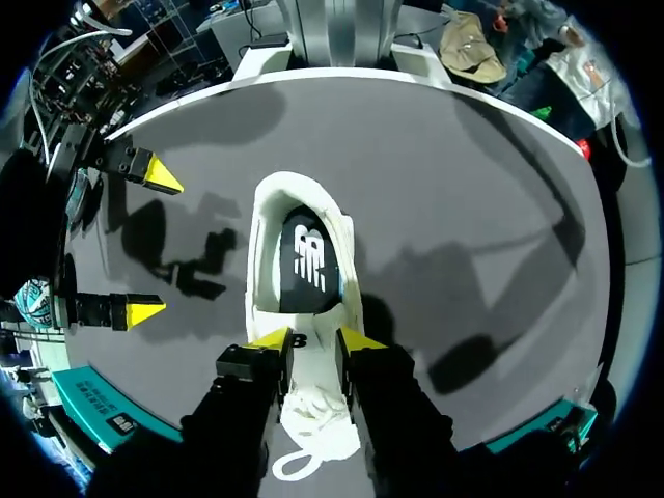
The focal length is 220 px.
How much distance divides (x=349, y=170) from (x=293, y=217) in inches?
4.02

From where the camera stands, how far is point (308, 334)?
0.124 meters

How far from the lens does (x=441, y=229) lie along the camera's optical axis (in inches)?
9.33

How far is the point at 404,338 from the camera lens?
220mm

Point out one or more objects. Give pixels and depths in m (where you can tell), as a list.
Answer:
- dark grey table (468, 187): 0.243 m
- tongue (314, 380)
- dark insole (302, 260): 0.199 m

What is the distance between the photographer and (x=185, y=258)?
0.254 metres

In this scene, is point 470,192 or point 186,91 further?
point 186,91

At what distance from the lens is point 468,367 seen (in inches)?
8.08

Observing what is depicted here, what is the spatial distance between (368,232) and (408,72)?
0.720 metres

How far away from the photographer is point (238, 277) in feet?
0.803

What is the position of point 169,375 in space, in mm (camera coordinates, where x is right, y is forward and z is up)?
(-234, 228, -192)

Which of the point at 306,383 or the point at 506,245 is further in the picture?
the point at 506,245

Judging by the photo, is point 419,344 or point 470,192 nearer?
point 419,344

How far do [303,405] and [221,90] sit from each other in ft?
1.629

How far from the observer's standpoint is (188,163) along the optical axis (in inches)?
11.05

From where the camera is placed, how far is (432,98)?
0.273 meters

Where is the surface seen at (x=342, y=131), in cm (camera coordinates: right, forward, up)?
(2.5, 26.8, 15.9)

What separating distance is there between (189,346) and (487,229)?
427mm
